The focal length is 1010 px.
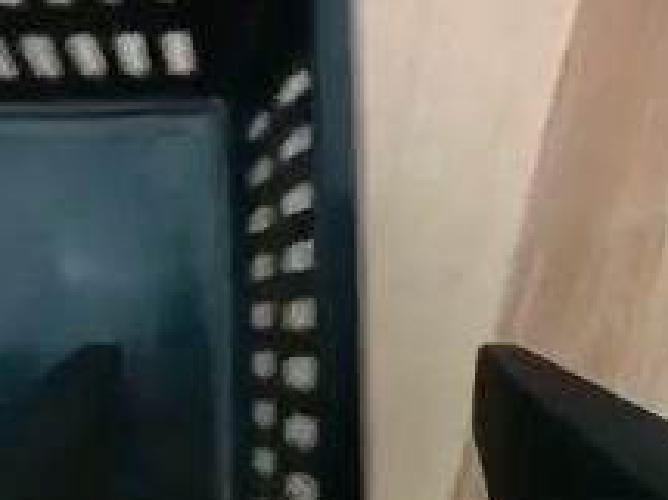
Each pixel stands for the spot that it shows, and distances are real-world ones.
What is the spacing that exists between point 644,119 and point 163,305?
8.6 centimetres

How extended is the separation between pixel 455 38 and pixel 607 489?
10.6 cm

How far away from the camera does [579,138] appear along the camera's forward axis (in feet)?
0.57

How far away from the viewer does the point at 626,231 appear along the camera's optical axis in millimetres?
173

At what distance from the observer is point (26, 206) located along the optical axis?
165mm

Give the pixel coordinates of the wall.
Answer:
[290,274]

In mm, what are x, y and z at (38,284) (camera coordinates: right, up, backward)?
(-50, -6, -166)

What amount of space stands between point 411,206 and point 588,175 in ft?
0.10

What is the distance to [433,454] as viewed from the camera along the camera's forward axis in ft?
0.55

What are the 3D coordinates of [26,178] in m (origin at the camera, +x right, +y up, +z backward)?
(-0.052, 0.012, -0.165)

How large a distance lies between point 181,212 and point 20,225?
0.03 m

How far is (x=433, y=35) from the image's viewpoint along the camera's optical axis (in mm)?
171

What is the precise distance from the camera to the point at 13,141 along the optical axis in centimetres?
16.4

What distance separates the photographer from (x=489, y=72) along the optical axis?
172 millimetres

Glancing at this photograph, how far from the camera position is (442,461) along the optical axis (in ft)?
0.55
